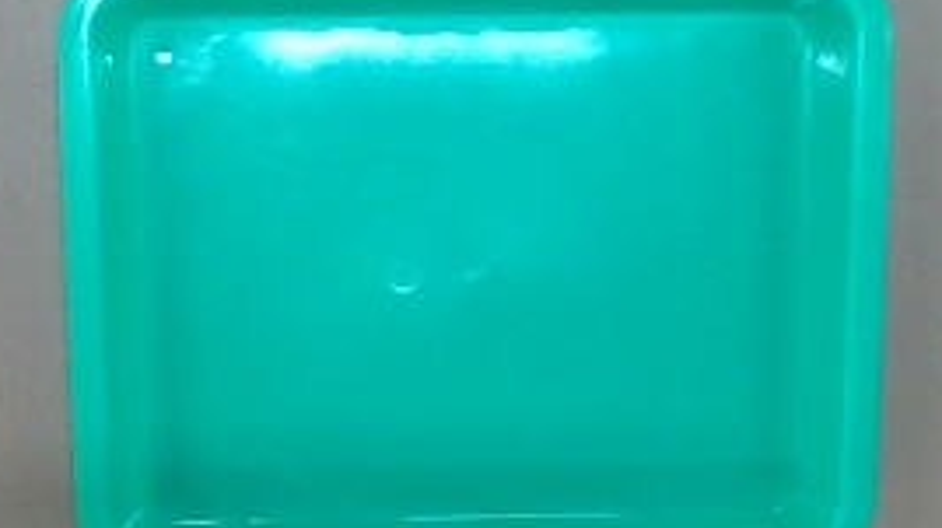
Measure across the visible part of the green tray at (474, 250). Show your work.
True size ≈ 32.8 cm
Opposite edges: (68, 270), (880, 270)
Size in pixels = 880 - 68 = 812 px
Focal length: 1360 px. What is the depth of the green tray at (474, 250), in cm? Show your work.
Depth = focal length · true size / size in pixels = 1360 · 32.8 / 812 = 54.9 cm
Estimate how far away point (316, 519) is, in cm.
58.5
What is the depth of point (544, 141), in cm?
57.0
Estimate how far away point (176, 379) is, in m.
0.58
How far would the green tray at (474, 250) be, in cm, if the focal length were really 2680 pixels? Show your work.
Depth = focal length · true size / size in pixels = 2680 · 32.8 / 812 = 108.3 cm
